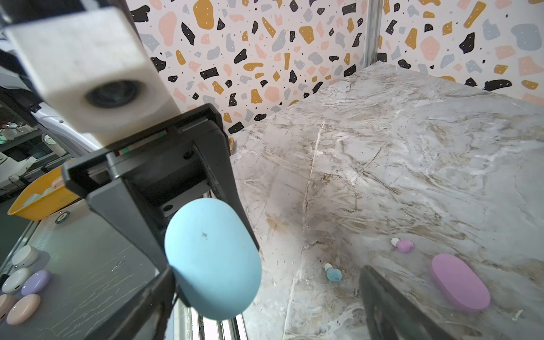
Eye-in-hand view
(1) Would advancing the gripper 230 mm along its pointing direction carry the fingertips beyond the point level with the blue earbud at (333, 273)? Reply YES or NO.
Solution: YES
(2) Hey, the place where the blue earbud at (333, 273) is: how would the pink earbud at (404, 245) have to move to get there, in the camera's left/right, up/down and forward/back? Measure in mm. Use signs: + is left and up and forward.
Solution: [104, -42, 5]
